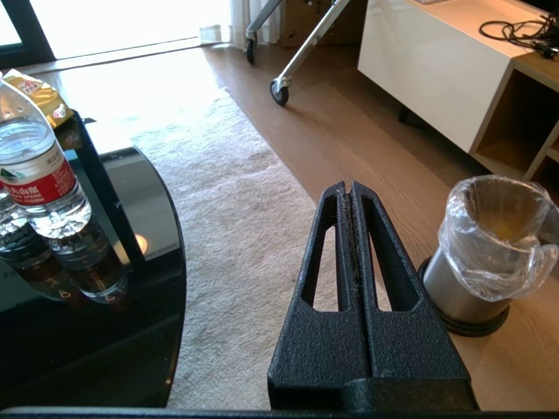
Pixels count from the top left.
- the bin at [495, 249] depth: 629 mm
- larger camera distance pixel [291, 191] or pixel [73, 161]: Pixel [291, 191]
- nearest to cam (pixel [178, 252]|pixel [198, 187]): Pixel [178, 252]
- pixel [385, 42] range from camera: 1329 mm
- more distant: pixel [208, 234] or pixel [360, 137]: Pixel [360, 137]
